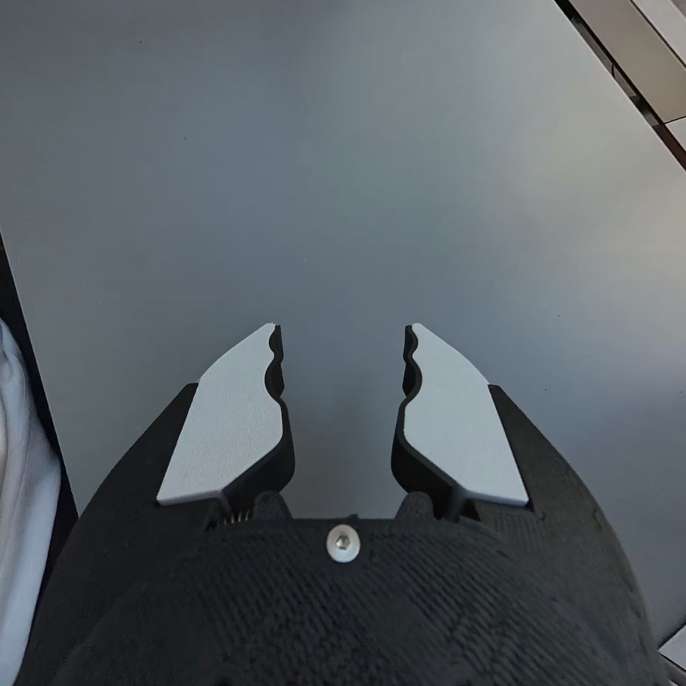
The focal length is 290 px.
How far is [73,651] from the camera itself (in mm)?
41

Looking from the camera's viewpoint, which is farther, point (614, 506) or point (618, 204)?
point (618, 204)

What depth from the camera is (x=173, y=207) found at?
21.1 cm

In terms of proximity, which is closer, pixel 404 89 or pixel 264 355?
pixel 264 355

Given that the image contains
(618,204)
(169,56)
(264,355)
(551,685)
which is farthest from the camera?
(618,204)

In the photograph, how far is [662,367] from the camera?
234 mm

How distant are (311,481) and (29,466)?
164 millimetres

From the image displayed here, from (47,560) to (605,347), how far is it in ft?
1.363

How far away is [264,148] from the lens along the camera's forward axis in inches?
9.18

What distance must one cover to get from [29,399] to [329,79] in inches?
13.25

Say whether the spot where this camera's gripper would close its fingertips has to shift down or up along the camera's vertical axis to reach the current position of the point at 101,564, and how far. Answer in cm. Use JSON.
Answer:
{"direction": "down", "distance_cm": 4.7}

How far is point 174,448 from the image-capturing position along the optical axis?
7.1 cm

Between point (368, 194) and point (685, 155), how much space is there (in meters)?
0.351

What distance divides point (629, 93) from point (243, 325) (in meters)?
0.480

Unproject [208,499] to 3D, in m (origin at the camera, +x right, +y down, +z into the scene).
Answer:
(-0.028, 0.033, 0.061)

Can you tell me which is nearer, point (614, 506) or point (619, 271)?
point (614, 506)

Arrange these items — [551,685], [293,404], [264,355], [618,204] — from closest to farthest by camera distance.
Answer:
[551,685], [264,355], [293,404], [618,204]

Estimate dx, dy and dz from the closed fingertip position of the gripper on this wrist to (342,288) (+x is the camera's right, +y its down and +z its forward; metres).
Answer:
(0.000, -0.033, 0.069)

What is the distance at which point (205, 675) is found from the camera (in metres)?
0.037

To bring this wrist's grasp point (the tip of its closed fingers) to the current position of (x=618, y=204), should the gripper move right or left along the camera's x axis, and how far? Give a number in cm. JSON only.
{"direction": "right", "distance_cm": 25.9}

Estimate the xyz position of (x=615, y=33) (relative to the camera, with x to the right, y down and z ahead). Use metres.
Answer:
(0.317, -0.359, 0.334)

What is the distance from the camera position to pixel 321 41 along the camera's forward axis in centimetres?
26.9

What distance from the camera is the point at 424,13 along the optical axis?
298 millimetres

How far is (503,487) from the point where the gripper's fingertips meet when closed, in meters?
0.097

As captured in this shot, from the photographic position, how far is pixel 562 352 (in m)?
0.225

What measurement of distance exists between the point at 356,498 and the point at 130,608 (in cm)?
15.5

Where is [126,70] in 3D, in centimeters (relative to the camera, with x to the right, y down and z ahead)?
(-17.5, -22.1, 23.3)
